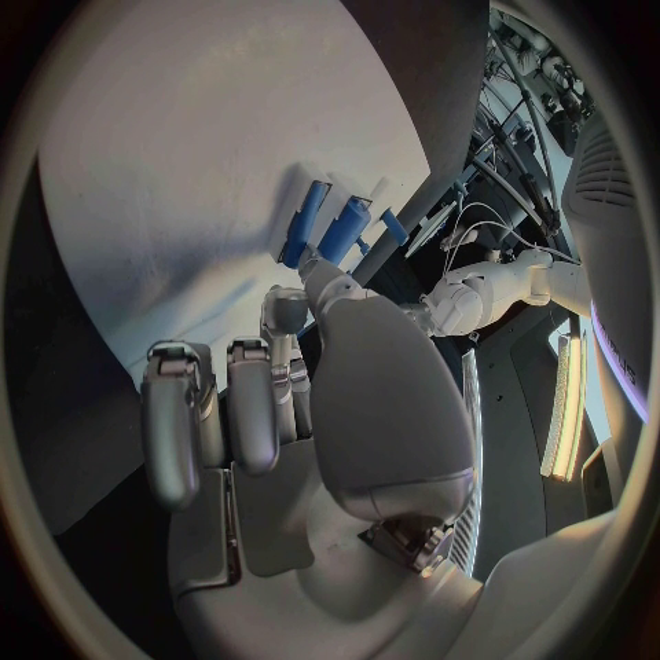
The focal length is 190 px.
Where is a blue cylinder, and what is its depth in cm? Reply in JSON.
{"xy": [356, 216], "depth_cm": 12.1}
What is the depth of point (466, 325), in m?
0.302
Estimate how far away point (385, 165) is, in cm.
14.4
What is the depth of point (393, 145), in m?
0.125
